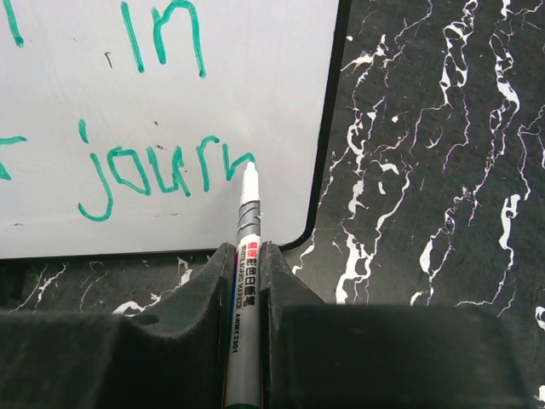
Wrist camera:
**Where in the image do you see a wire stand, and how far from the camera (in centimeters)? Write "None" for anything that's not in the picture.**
None

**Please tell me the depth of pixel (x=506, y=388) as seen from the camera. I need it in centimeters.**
2.9 cm

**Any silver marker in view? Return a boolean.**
true

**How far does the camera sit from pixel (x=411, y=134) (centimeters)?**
32.2 cm

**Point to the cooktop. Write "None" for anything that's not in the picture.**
None

